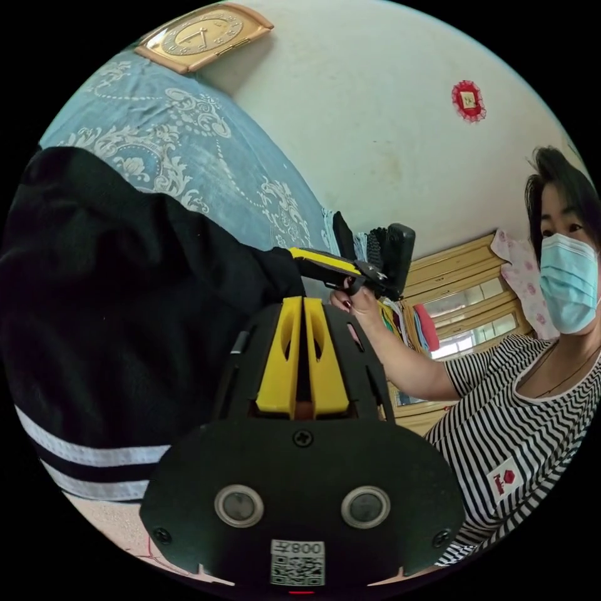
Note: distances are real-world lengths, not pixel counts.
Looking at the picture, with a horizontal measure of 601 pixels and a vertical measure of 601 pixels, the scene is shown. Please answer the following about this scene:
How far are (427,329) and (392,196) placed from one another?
1.20 meters

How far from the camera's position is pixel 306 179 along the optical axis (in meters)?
0.99

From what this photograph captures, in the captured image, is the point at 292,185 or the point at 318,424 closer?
the point at 318,424

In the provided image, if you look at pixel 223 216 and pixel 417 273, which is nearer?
pixel 223 216

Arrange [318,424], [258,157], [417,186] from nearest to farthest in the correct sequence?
[318,424], [258,157], [417,186]

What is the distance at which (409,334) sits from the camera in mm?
1009

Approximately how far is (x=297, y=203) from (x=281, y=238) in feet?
1.14

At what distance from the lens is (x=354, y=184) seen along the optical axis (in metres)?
1.06

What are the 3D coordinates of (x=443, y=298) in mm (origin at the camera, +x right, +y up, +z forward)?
(1699, 100, 1755)

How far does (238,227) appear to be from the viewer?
0.36 meters

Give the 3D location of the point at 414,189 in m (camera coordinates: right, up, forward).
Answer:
(0.889, 0.948, 1.064)

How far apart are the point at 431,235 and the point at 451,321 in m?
1.04

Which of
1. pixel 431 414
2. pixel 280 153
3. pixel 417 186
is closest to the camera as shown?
pixel 280 153

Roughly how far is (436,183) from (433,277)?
1.17 meters

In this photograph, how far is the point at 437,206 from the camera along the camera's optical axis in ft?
3.96

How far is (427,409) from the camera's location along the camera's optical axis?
1.64 meters

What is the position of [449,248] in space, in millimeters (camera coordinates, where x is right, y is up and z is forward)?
(1930, 781, 1785)

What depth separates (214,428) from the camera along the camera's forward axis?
0.05 meters

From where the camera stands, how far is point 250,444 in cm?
4.5

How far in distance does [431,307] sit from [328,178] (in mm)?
1847

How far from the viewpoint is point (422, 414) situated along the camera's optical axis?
1659 mm

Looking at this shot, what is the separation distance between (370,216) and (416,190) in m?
0.47

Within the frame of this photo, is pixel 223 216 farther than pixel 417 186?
No
